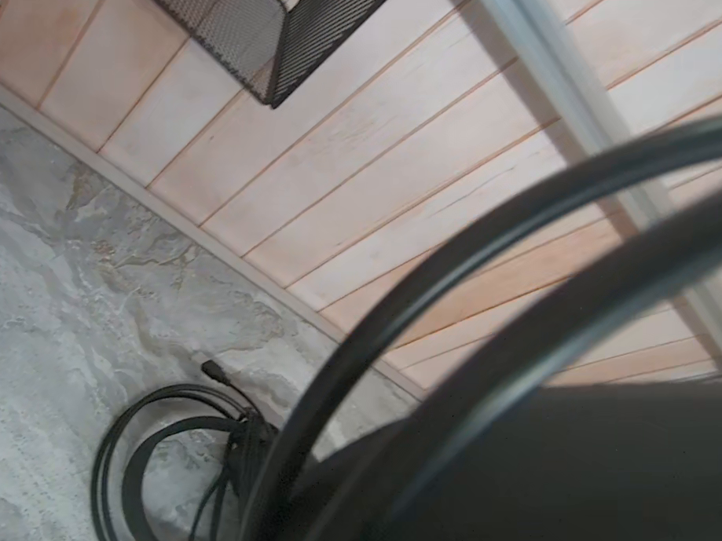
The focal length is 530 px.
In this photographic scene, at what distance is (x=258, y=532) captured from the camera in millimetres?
81

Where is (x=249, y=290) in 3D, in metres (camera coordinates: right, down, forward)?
(-0.138, 0.023, 0.625)

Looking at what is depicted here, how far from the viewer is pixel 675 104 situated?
52.8 cm

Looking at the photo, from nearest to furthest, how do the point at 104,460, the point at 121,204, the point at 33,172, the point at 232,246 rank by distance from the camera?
the point at 104,460 < the point at 33,172 < the point at 121,204 < the point at 232,246

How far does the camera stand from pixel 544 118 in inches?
21.15

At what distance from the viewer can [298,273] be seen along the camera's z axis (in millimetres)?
695

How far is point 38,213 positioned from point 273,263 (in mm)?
301

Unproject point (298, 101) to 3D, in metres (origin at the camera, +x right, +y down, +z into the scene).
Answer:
(-0.064, -0.150, 0.514)

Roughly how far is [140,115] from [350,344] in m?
0.514

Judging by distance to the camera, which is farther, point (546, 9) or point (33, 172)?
point (33, 172)

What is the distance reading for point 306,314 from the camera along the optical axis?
70.6 cm

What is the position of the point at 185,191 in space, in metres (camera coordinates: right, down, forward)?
(-0.204, -0.086, 0.590)

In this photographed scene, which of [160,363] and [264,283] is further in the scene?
[264,283]

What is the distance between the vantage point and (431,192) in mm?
600

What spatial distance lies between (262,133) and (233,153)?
0.134 ft

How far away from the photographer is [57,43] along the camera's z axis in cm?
45.7

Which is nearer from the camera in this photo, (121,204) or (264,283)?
(121,204)

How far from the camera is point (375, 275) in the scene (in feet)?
2.294

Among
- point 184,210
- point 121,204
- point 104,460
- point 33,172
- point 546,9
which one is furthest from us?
point 184,210

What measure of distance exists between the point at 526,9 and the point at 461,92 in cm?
10.4

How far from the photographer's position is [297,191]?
0.595 m

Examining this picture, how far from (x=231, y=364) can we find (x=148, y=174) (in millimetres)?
222

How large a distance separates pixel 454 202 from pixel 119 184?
1.192ft
